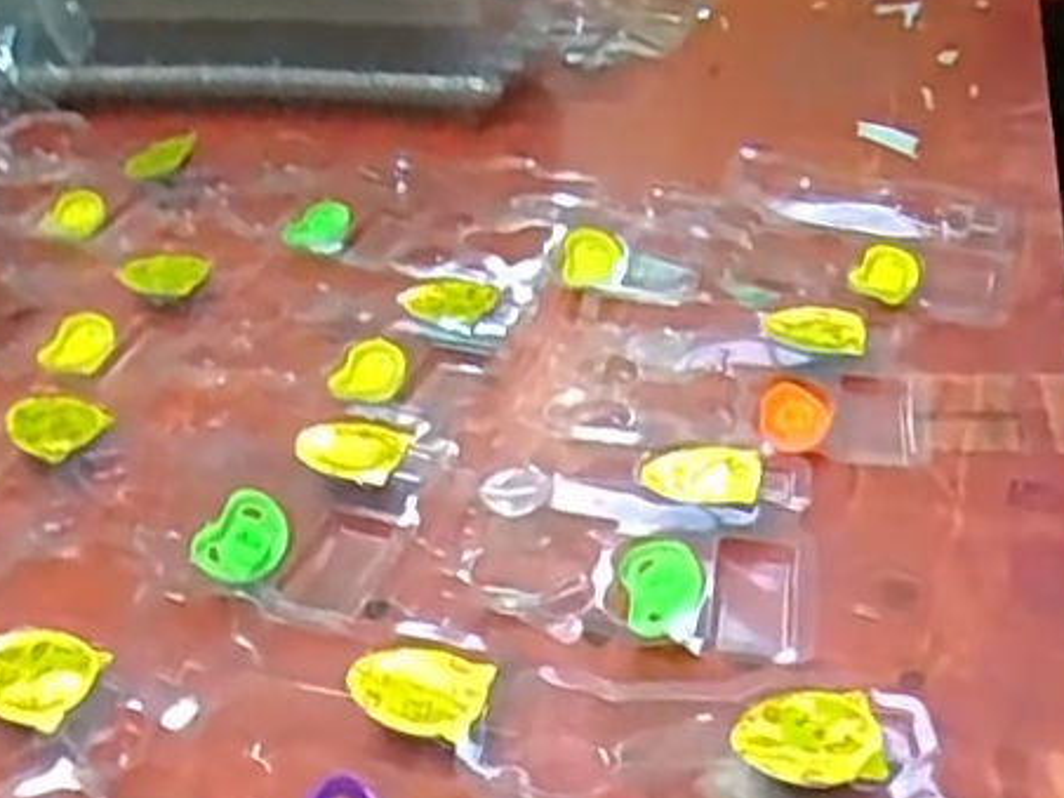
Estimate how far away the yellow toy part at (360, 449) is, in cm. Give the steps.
Edge pixels: (297, 435), (403, 462)
Real size ~ 5.1 cm
Size in pixels = sqrt((403 - 297)**2 + (462 - 435)**2) = 109 px
Focal length ~ 1330 px
Distance from the camera = focal length * real size / size in pixels = 1330 * 5.1 / 109 = 62.2 cm
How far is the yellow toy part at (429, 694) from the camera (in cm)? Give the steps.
Edge pixels: (348, 670), (486, 709)
Real size ~ 5.4 cm
Size in pixels = sqrt((486 - 348)**2 + (709 - 670)**2) = 143 px
Distance from the camera = focal length * real size / size in pixels = 1330 * 5.4 / 143 = 50.2 cm
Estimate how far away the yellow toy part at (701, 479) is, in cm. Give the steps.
Edge pixels: (638, 472), (762, 477)
Real size ~ 5.5 cm
Size in pixels = sqrt((762 - 638)**2 + (477 - 472)**2) = 124 px
Distance from the camera = focal length * real size / size in pixels = 1330 * 5.5 / 124 = 59.0 cm
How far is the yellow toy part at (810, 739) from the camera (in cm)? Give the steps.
Edge pixels: (729, 739), (884, 739)
Real size ~ 5.6 cm
Size in pixels = 884 - 729 = 155 px
Distance from the camera = focal length * real size / size in pixels = 1330 * 5.6 / 155 = 48.1 cm
